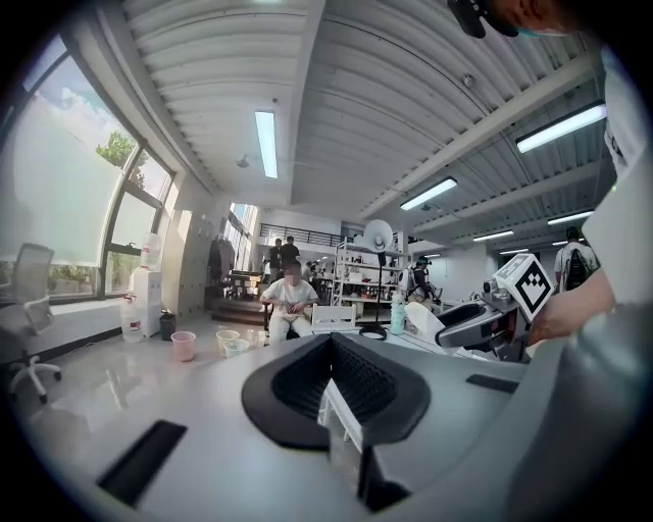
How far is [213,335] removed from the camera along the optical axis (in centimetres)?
181.3

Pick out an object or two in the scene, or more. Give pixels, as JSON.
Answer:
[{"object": "thin clear film", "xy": [342, 422]}]

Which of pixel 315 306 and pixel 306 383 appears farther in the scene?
pixel 315 306

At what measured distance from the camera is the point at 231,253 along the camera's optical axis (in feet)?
13.061

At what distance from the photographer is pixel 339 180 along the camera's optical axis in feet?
9.125

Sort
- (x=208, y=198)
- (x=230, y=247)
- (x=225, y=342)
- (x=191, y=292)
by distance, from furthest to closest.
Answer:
(x=230, y=247) > (x=208, y=198) > (x=191, y=292) > (x=225, y=342)

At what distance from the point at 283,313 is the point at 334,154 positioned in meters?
2.329

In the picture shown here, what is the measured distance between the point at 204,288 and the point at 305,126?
10.983ft

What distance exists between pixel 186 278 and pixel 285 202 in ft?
8.654

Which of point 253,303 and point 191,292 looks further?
point 253,303

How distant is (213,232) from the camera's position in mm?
2800

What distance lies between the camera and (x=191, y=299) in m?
2.150

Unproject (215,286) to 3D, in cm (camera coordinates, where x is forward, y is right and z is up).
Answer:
(351.1, -295.2, -74.0)

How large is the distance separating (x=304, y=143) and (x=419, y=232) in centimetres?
417.0

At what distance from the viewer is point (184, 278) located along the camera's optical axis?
194.9cm

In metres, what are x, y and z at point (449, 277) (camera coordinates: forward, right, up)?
(4.457, 4.139, -0.645)

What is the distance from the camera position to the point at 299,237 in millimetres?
4924

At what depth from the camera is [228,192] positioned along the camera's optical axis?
320.1cm
